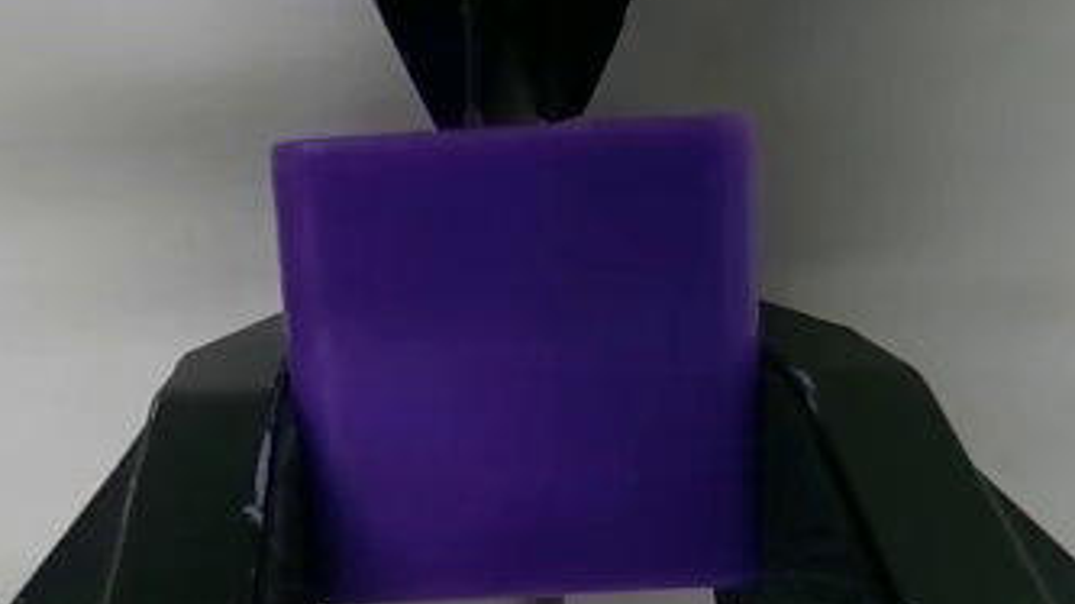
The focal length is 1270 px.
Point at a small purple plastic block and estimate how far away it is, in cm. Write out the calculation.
Pixel: (521, 305)
Edges: (290, 371), (755, 349)
Apparent size = √((755 - 290)² + (371 - 349)²) = 466 px
Actual size ≈ 2.8 cm
Depth = focal length · actual size / apparent size = 1270 · 2.8 / 466 = 7.6 cm
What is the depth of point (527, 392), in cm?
7.6
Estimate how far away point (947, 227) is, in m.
0.098
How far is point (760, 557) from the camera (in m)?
0.078
